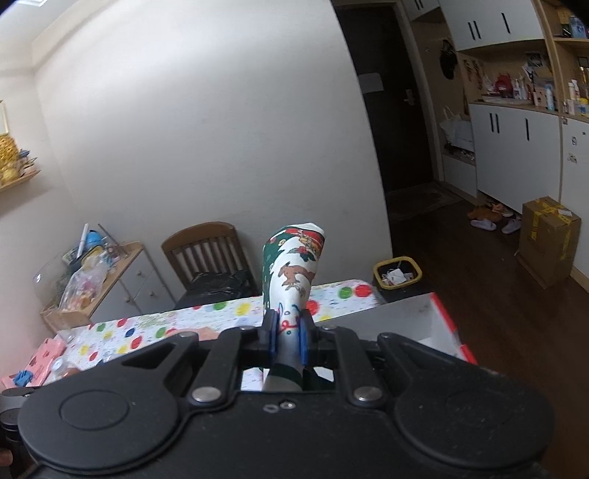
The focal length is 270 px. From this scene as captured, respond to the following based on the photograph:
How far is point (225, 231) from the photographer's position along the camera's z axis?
3.978 feet

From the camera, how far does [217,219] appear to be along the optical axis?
1292 mm

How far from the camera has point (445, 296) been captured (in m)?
1.39

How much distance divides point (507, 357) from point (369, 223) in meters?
0.97

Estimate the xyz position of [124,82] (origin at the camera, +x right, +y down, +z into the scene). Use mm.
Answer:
(-784, -800, 932)

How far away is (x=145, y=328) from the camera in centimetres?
69.9

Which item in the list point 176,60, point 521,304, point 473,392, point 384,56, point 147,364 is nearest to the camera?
point 473,392

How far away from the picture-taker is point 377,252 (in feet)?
4.63

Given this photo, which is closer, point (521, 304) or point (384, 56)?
point (521, 304)

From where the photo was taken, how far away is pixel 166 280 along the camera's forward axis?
4.752ft

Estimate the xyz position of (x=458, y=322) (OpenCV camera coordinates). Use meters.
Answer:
(0.868, 0.368, 1.196)

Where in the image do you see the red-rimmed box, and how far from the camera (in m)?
(438, 324), 0.362 m

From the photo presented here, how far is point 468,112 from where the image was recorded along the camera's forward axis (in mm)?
1740

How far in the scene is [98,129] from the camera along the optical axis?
3.349ft

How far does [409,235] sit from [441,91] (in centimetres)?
162.5

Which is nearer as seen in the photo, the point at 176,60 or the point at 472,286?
the point at 176,60

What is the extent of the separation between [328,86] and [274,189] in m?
0.53

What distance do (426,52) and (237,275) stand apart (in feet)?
9.01
